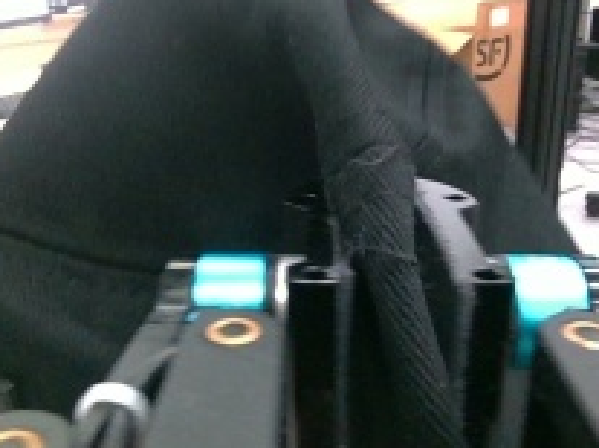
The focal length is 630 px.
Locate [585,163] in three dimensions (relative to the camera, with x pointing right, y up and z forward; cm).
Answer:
(139.2, 29.5, 300.8)

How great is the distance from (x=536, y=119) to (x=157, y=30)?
142.8 cm

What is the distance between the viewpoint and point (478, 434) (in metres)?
0.09

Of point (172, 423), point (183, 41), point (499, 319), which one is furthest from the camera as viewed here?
point (183, 41)

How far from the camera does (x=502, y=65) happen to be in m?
2.94

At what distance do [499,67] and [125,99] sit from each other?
3066mm

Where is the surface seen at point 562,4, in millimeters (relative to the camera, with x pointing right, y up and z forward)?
(552, 461, 1287)

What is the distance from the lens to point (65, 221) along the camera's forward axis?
13.7 cm

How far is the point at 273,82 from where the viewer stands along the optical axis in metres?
0.13

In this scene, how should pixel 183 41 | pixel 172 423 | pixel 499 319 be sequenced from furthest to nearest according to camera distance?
pixel 183 41 → pixel 499 319 → pixel 172 423

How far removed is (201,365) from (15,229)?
0.290 ft

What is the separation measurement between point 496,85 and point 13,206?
120.72 inches

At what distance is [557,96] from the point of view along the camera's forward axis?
1382mm

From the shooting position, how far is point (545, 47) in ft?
4.42

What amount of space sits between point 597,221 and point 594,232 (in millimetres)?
110

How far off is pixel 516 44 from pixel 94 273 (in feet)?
10.27

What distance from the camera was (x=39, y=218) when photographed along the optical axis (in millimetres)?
138

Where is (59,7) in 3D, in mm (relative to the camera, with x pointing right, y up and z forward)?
(-617, 559, 1609)

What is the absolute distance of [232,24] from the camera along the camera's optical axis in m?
0.13

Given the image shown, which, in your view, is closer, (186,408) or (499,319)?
(186,408)

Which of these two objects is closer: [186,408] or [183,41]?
[186,408]

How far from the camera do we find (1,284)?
136 mm

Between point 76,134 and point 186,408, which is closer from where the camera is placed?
point 186,408
